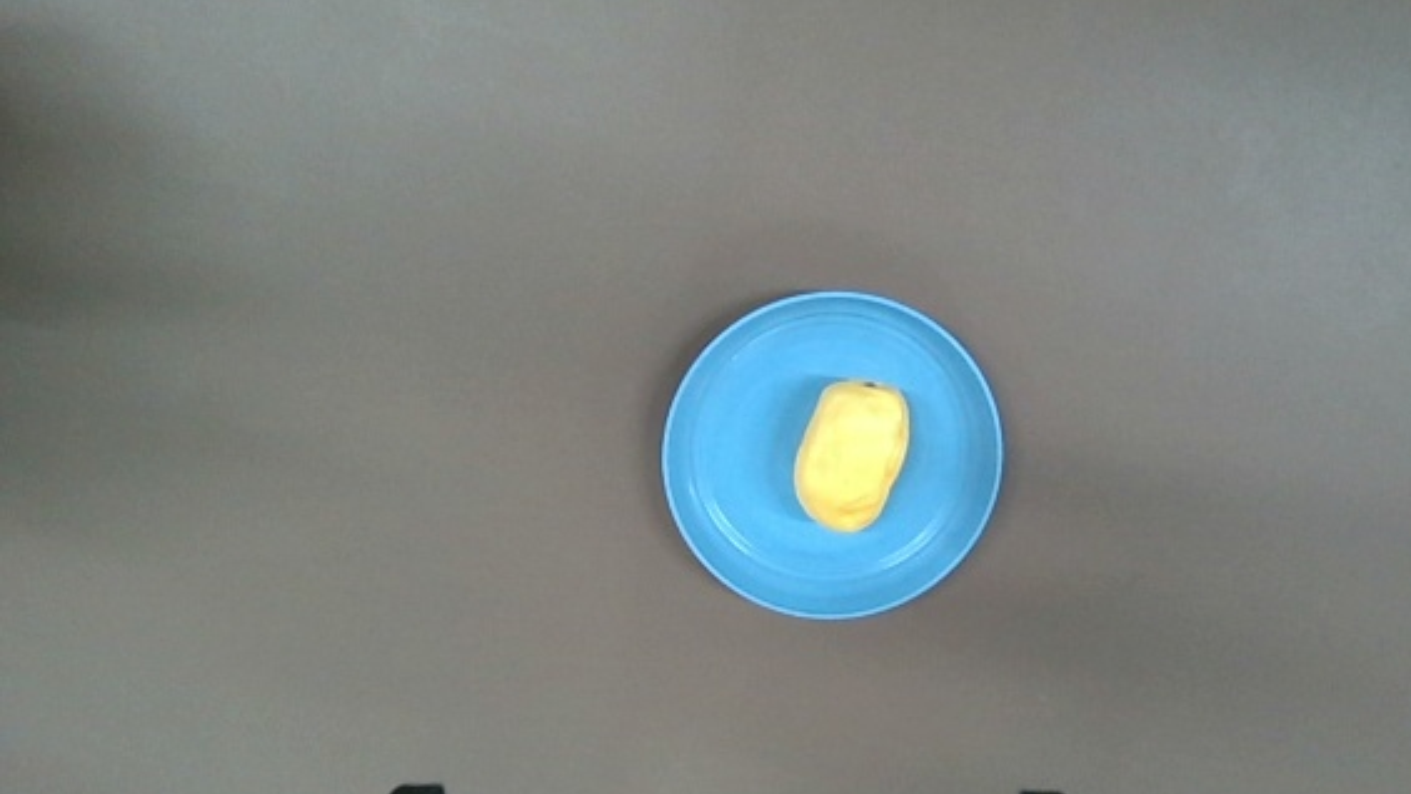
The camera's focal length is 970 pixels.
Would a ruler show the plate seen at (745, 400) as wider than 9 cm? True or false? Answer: true
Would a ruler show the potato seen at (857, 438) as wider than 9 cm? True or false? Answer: false
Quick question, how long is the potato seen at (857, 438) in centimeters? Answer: roughly 8.5 cm
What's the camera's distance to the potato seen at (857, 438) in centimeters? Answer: roughly 53.6 cm
